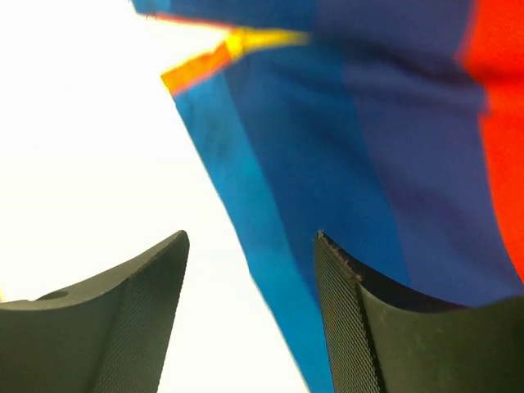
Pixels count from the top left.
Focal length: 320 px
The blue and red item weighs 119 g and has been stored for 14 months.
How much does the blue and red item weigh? The blue and red item weighs 119 g.
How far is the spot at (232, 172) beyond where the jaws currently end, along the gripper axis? 7.5 cm.
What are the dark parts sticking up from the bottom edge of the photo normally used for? They are normally used for gripping and picking up objects.
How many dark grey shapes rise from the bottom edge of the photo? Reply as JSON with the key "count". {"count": 2}
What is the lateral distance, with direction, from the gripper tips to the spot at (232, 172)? Left 1.5 cm.
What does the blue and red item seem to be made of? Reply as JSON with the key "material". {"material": "fabric"}
